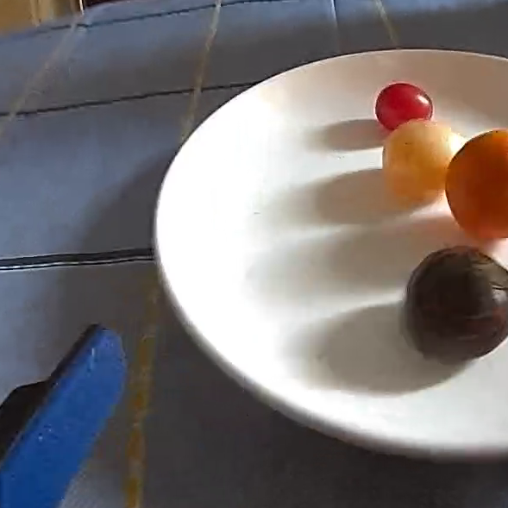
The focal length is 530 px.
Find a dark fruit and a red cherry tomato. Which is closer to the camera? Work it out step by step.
Dark fruit: pixel (462, 296), depth ≈ 17.9 cm
Red cherry tomato: pixel (400, 101), depth ≈ 29.2 cm
Comparison: 17.9 < 29.2
Closer to the camera: dark fruit
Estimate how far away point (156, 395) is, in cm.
19.1
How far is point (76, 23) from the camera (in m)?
0.51
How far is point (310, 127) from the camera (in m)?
0.31
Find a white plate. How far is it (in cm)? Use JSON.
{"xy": [285, 249], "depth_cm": 24.0}
